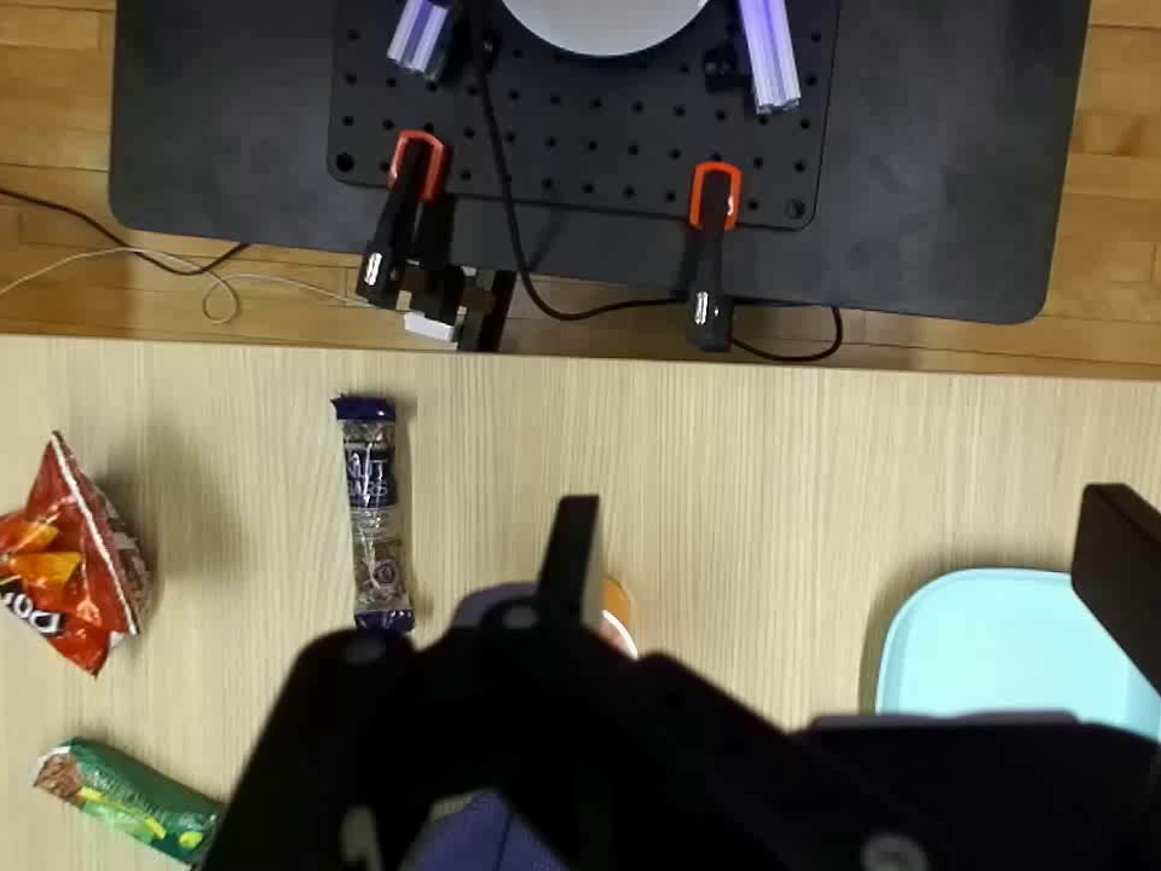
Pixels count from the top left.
Can you estimate how wide the red chip bag actually is? Answer: 10.7 cm.
Give me the depth of the light-blue plate. Answer: 60.3 cm.
If I'm looking through this camera, how far away is the nut bar? Answer: 59.0 cm.
How far apart are the nut bar at (375, 508) and the red chip bag at (68, 561) in real space, point to point? Answer: 18.4 cm.
